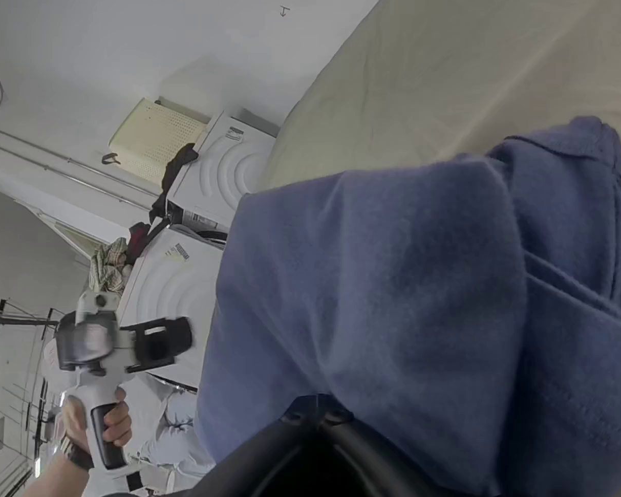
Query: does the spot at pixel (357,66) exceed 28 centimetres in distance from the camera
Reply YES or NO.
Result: YES.
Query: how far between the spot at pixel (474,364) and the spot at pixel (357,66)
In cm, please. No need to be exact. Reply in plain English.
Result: Measured point to point, the spot at pixel (474,364) and the spot at pixel (357,66) are 46 centimetres apart.
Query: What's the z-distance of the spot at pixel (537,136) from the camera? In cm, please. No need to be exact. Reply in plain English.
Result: Relative to the camera, the spot at pixel (537,136) sits at a depth of 7 centimetres.
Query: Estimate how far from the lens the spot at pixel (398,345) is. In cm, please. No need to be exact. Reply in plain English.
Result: The spot at pixel (398,345) is at a depth of 7 centimetres.
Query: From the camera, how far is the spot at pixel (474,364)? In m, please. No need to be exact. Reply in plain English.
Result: Seen from the camera, the spot at pixel (474,364) lies at a depth of 0.06 metres.
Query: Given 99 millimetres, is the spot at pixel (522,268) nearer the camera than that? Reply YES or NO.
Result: YES.
